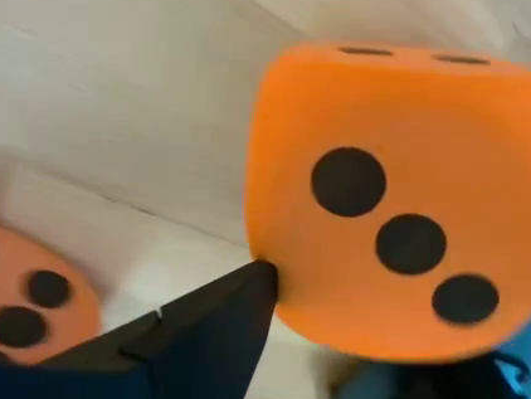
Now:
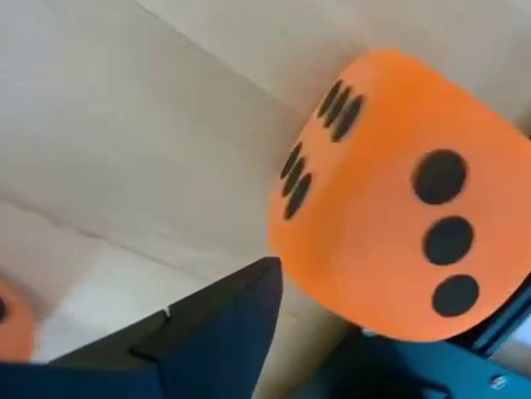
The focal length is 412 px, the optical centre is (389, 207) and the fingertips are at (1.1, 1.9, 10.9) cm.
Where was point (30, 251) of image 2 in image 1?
[85, 230]
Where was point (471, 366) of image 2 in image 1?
out of view
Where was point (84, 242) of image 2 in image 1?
[140, 219]
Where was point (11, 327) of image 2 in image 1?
[77, 308]
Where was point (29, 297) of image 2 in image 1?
[91, 277]
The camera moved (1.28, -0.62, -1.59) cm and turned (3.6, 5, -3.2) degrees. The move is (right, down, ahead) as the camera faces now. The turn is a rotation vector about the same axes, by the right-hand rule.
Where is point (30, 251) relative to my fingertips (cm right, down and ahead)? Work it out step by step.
Match in image 1: (85, 230)
Lens distortion: small
Corrected for the turn = (85, 230) rotated by (-3.6, -5, 3.2) degrees = (22, 239)
Parallax in y = 239 − 251 = -12 px
Pixels from centre = 239 − 207 = 32 px
Depth = (focal length × move down − pixels from centre × move ahead) / parallax = (412 × (-0.62) − 32 × (-1.59)) / (-12) = (-255.44 − (-50.88)) / (-12) = -204.56 / (-12) = 17.0 cm
Right of the camera ≈ -15.0 cm
Down from the camera ≈ 1.8 cm
Offset = (right, down, depth) − fingertips = (-15.0, 1.8, 17.0) − (1.1, 1.9, 10.9) = (-16.1, -0.1, 6.1) cm
If I closed now, would that point be between the fingertips? no
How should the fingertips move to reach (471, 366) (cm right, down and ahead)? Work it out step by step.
Match in image 1: out of view, so can't triangulate
Estimated depth ≈ 25.1 cm
Right of the camera = (x − centre x) × depth / focal length = (471 − 389) × 25.1 / 412 = 5.0 cm
Down from the camera = (y − centre y) × depth / focal length = (366 − 207) × 25.1 / 412 = 9.7 cm
Offset = (right, down, depth) − fingertips = (5.0, 9.7, 25.1) − (1.1, 1.9, 10.9) = (3.9, 7.8, 14.2) cm
If I closed now, would that point be between the fingertips? no
